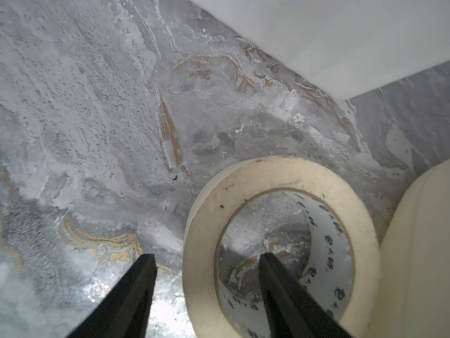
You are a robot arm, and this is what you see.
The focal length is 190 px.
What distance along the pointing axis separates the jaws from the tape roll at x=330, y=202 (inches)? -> 0.9in
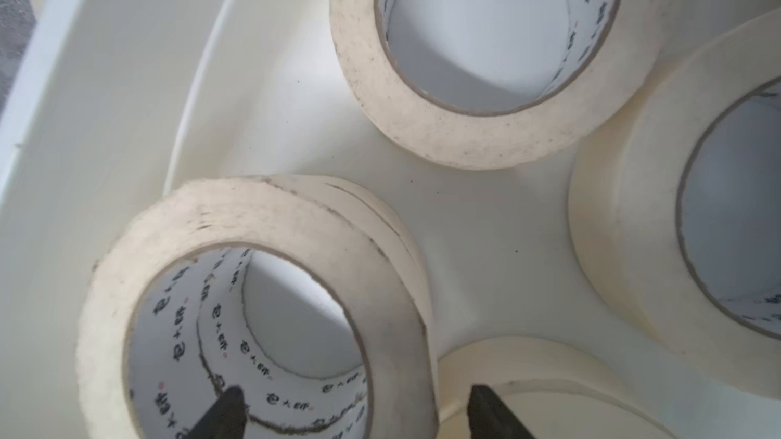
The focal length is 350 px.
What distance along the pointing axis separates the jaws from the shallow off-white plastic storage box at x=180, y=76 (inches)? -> 3.0in
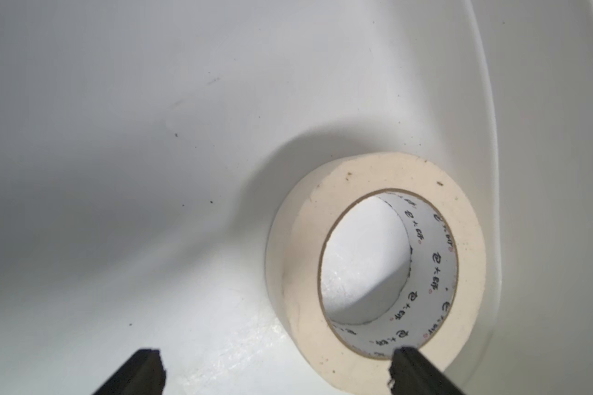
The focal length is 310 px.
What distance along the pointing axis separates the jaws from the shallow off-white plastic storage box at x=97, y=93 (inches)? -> 3.8in
